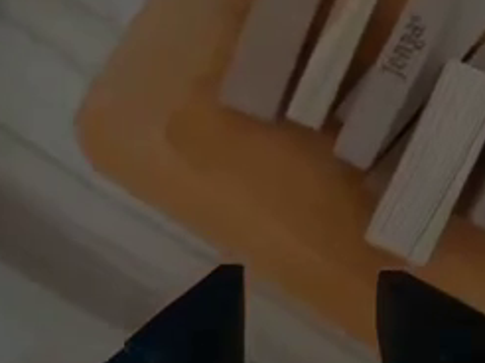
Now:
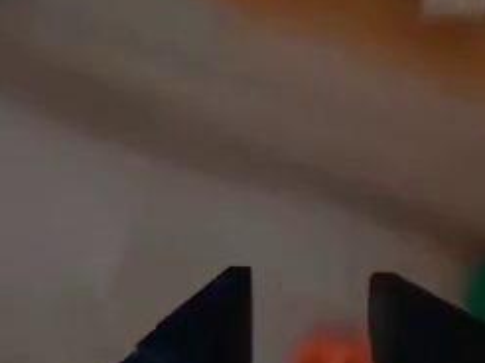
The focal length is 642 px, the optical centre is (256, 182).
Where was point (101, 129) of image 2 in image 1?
[4, 250]
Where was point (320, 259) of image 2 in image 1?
out of view
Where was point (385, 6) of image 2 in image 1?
[326, 204]
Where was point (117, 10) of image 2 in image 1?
[44, 127]
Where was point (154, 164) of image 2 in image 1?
[57, 303]
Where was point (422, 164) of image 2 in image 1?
out of view
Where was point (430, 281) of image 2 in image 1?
out of view
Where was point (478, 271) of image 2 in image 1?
out of view
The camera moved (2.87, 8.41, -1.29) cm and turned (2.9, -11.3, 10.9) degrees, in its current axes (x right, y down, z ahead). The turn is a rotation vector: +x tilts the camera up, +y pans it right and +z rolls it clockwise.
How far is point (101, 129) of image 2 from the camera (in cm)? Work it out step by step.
Match in image 1: (4, 250)
Lens distortion: small
Without the rotation = (4, 250) rotated by (-2.9, 11.3, -10.9) degrees = (158, 311)
Disparity in y = 311 − 129 = 182 px
Pixels from centre = 311 − 182 = 129 px
Depth = (focal length × move down − pixels from centre × move ahead) / disparity = (642 × 8.41 − 129 × (-1.29)) / 182 = (5399.22 − (-166.41)) / 182 = 5565.63 / 182 = 30.6 cm
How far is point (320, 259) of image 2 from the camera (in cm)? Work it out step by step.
Match in image 1: out of view, so can't triangulate
Estimated depth ≈ 27.1 cm
